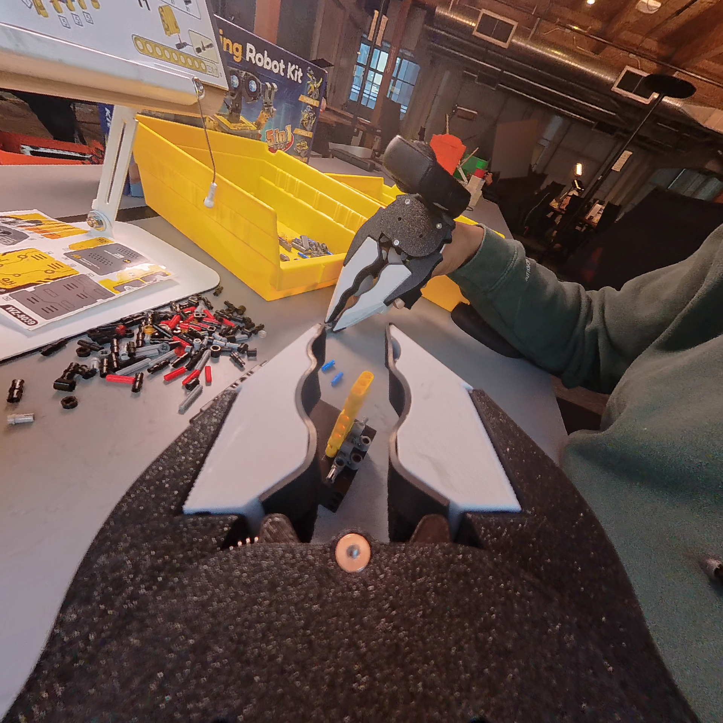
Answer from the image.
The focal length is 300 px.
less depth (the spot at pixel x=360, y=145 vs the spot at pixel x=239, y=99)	The spot at pixel x=239, y=99.
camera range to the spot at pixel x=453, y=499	0.06 meters.
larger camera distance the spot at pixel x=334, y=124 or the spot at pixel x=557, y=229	The spot at pixel x=557, y=229.
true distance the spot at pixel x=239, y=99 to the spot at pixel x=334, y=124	3.89 meters.
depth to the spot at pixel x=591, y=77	4.59 meters.
